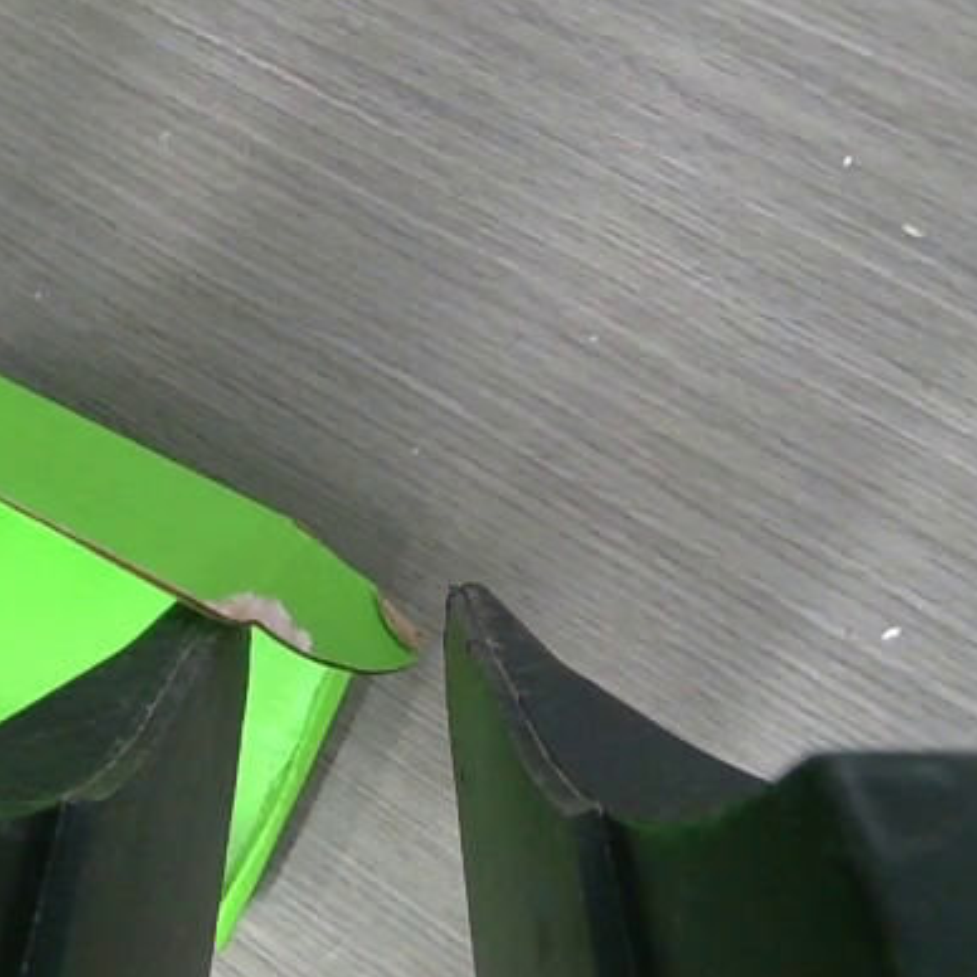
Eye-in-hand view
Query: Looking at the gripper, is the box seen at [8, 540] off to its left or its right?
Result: left
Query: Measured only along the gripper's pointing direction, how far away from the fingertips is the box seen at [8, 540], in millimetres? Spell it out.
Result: sixty-five millimetres
